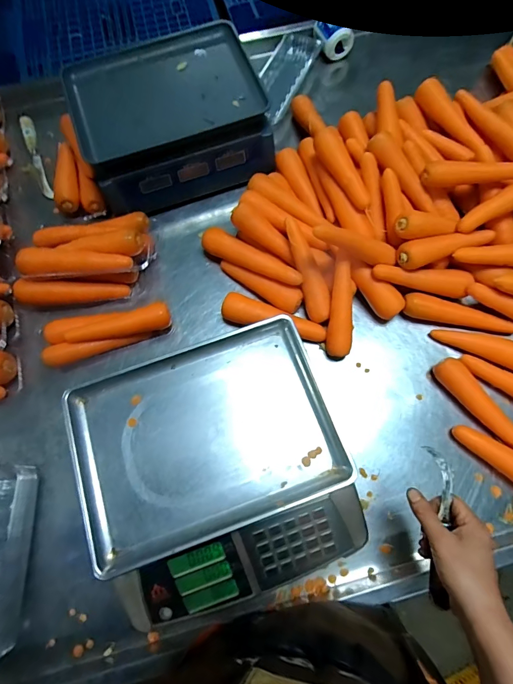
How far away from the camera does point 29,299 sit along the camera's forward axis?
2.092ft

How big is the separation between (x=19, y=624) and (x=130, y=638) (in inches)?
6.14

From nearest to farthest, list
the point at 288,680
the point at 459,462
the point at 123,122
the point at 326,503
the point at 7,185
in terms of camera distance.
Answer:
the point at 288,680 < the point at 326,503 < the point at 459,462 < the point at 123,122 < the point at 7,185

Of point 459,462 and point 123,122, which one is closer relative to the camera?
point 459,462

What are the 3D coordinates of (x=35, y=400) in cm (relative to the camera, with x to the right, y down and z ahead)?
(-38.2, 10.1, 63.0)

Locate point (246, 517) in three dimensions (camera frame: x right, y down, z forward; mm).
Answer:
(-12, 216, 448)

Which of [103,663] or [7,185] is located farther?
[7,185]

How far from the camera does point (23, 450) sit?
1.978 ft

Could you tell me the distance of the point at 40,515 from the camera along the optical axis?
0.574 m

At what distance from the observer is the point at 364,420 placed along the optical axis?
0.606m

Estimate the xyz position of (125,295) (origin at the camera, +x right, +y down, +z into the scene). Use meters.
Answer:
(-0.241, -0.085, 0.667)

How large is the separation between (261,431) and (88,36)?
2.240 m

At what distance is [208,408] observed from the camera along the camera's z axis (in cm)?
50.9

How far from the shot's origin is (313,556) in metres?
0.498

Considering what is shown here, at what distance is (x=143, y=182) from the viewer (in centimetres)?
66.3

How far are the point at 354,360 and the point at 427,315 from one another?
0.146m

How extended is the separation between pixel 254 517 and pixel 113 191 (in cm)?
59.1

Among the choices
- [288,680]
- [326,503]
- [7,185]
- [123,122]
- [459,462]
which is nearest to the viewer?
[288,680]

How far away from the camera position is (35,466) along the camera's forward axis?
578 mm

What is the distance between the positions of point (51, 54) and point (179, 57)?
163.9 centimetres

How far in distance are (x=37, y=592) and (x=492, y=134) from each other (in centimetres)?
106.0

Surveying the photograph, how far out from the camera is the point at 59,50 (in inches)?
70.01

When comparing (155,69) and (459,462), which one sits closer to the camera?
(459,462)
